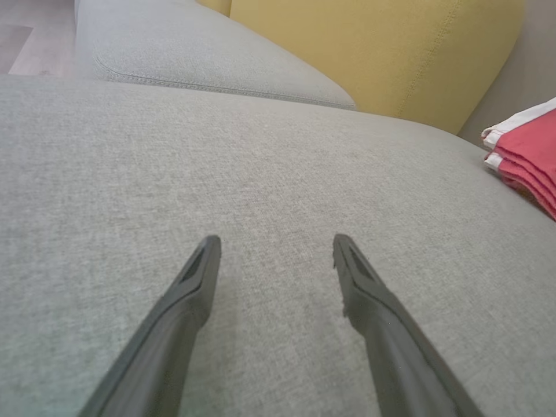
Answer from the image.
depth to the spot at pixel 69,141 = 6 inches.
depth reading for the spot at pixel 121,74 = 17 inches.
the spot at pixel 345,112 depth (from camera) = 15 inches.
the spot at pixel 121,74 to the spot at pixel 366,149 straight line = 15 inches.
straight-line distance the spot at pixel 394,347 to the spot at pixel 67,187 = 5 inches.
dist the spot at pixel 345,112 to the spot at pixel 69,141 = 12 inches.
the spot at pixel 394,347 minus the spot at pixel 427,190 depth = -6 inches.
